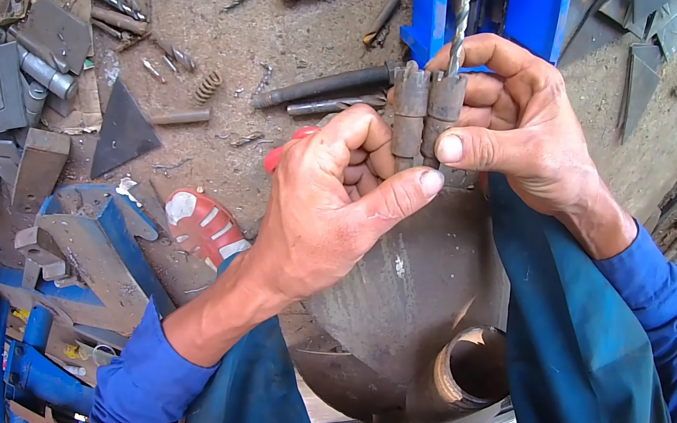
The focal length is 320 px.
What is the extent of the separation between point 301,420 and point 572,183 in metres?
0.294

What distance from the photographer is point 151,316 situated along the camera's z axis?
22.6cm

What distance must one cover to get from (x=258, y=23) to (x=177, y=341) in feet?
0.966

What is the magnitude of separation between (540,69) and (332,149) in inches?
5.07

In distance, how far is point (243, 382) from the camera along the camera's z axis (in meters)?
0.281

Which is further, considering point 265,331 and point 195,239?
point 195,239

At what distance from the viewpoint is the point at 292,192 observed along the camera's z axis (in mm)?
165

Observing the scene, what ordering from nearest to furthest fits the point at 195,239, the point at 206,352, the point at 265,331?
1. the point at 206,352
2. the point at 265,331
3. the point at 195,239

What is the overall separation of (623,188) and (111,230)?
38.25 inches

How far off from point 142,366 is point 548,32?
452 mm

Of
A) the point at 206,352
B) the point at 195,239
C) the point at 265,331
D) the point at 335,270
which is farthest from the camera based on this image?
the point at 195,239

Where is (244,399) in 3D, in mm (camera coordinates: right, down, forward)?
(-94, 180, 261)

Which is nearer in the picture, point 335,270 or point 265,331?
point 335,270

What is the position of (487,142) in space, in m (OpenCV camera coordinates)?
(0.077, -0.036, 0.151)

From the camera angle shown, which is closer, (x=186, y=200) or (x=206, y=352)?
(x=206, y=352)

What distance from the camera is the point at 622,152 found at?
0.424m

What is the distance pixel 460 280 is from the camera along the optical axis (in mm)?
381

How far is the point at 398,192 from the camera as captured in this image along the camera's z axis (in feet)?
0.551

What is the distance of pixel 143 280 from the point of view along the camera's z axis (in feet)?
1.616

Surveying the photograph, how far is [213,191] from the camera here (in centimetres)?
42.8

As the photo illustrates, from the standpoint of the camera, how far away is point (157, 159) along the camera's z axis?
379mm

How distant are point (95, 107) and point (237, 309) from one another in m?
0.330

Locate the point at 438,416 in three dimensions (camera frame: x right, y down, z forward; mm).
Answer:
(116, 248, 316)
